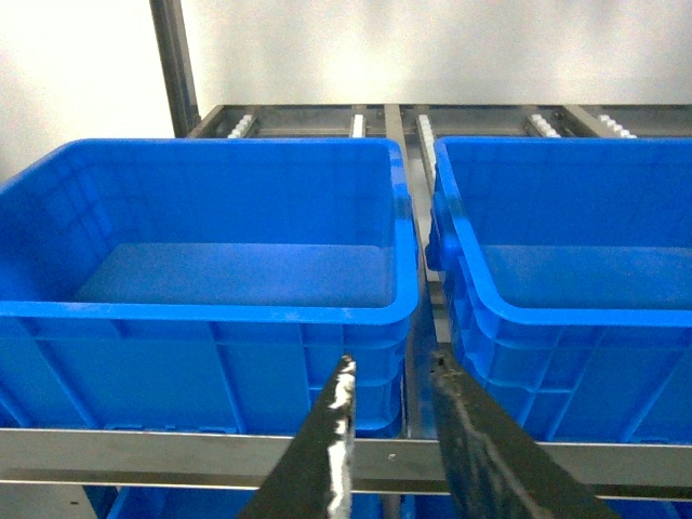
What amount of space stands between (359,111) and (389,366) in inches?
37.66

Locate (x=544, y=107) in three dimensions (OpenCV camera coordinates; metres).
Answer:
(0.495, -0.430, 1.140)

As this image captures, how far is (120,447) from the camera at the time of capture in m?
0.386

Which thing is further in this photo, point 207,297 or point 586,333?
point 207,297

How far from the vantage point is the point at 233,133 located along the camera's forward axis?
3.412ft

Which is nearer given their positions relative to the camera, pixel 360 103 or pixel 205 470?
pixel 205 470

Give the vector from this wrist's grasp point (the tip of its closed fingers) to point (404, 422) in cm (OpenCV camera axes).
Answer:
(3.5, 11.4, 28.8)

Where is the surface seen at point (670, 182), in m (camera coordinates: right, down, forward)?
(0.406, -0.114, 0.557)

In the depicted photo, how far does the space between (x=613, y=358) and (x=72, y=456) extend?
0.468 m

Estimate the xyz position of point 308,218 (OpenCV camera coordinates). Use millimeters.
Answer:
(-66, -71, 605)

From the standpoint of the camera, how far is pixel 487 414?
79mm

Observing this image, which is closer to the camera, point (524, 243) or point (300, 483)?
point (300, 483)

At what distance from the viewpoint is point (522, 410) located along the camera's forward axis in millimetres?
347

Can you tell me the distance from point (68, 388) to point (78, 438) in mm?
68

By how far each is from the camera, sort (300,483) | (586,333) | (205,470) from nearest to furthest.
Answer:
(300,483)
(586,333)
(205,470)

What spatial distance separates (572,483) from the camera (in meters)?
0.066

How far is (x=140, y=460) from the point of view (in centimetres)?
40.0

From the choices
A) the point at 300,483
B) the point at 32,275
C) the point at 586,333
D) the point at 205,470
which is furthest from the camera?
the point at 32,275

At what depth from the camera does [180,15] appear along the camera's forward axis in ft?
3.155

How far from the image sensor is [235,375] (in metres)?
0.329

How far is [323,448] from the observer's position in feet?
0.230

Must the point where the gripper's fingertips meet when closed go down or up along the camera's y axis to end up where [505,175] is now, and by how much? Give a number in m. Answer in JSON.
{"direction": "up", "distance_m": 0.144}

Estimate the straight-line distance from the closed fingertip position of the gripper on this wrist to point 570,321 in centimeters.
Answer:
22.1

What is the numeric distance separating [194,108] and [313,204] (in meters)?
0.596

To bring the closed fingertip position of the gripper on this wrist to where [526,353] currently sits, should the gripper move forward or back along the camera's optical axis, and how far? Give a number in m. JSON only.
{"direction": "forward", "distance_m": 0.206}

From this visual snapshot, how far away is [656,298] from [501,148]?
0.273 m

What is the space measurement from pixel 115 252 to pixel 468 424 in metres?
0.658
